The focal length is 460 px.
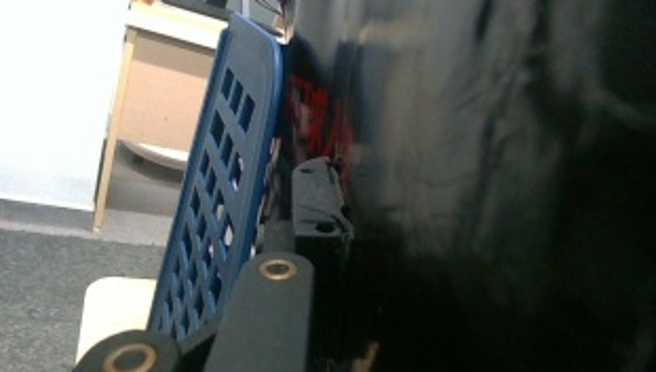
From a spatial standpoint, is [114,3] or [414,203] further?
[114,3]

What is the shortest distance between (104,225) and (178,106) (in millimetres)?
490

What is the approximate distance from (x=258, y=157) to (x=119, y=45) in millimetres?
1328

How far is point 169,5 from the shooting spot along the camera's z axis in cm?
142.8

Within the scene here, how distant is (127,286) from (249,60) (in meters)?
0.339

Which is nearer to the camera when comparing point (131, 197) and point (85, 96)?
point (85, 96)

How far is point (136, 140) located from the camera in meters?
1.442

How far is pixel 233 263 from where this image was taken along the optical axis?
0.457ft

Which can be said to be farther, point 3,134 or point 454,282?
point 3,134

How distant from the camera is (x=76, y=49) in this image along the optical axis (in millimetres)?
1224

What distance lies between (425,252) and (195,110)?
1486 millimetres

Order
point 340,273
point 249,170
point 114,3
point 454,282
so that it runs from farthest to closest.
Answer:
point 114,3 → point 249,170 → point 340,273 → point 454,282

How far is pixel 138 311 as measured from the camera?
0.402 meters

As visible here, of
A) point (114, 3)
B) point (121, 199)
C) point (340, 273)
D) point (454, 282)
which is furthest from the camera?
point (121, 199)

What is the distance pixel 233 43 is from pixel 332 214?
0.115 m

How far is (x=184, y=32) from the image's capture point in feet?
4.324

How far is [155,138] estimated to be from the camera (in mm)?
1469

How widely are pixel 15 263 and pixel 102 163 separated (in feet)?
1.243

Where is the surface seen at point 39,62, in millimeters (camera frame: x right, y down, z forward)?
(-806, -344, 1206)

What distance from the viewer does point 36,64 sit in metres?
1.206

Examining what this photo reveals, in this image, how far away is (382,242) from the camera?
0.085 meters

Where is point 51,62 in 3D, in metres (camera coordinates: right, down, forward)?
(-0.776, -0.346, 1.217)

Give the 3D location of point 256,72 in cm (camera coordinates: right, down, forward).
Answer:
(-2.4, -3.7, 14.8)
